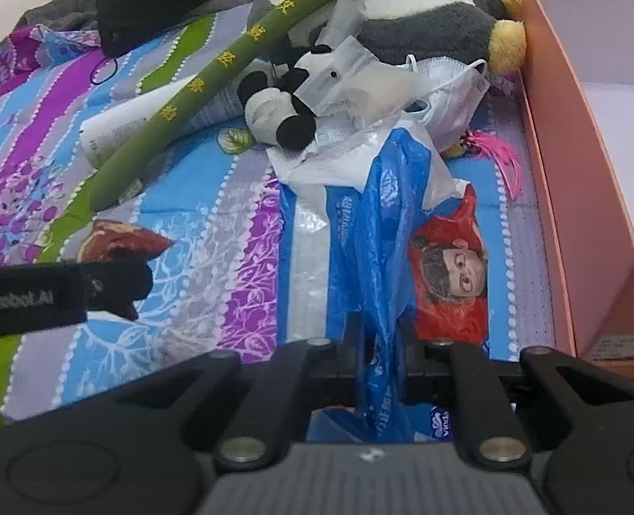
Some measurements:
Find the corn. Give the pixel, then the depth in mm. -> I don't see any corn in this image.
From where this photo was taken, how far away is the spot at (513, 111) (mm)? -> 376 mm.
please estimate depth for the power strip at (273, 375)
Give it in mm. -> I don't see any power strip in this image.
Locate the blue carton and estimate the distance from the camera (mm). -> I'd need a view that shows the blue carton, and this one doesn't.
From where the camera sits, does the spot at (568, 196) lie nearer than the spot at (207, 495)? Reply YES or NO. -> NO.
